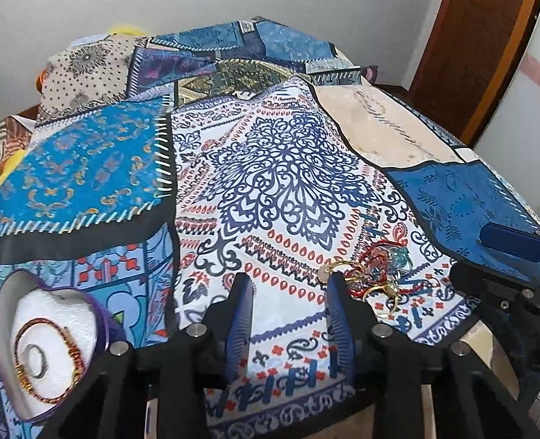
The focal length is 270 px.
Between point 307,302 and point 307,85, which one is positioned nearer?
point 307,302

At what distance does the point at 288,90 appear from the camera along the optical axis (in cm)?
25.4

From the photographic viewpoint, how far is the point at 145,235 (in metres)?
0.187

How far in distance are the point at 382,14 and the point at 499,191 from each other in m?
1.805

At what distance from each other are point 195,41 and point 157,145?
1.754 feet

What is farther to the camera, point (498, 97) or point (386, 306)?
point (498, 97)

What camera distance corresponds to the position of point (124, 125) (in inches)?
10.49

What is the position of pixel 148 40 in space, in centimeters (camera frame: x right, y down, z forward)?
(-31.7, -44.4, 50.0)

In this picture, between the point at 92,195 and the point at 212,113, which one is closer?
the point at 92,195

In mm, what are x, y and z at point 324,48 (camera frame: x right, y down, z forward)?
(143, -476, 616)

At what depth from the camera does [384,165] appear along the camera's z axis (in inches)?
8.26

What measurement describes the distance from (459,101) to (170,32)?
185.9cm

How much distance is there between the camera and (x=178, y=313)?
11.9cm

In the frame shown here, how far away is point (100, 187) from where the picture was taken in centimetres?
21.1

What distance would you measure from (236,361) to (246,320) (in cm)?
2.7

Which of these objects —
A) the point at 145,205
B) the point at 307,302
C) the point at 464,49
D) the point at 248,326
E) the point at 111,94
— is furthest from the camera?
the point at 464,49

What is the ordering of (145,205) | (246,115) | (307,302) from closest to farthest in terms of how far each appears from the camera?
(307,302), (145,205), (246,115)

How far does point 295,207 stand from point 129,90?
48.9 centimetres

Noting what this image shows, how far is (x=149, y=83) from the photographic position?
478 millimetres

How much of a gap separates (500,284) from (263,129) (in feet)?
0.688

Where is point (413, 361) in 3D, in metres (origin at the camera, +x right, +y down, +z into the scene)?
(0.039, 0.040, 0.058)

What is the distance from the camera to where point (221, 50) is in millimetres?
586

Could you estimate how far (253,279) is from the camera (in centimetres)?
13.4
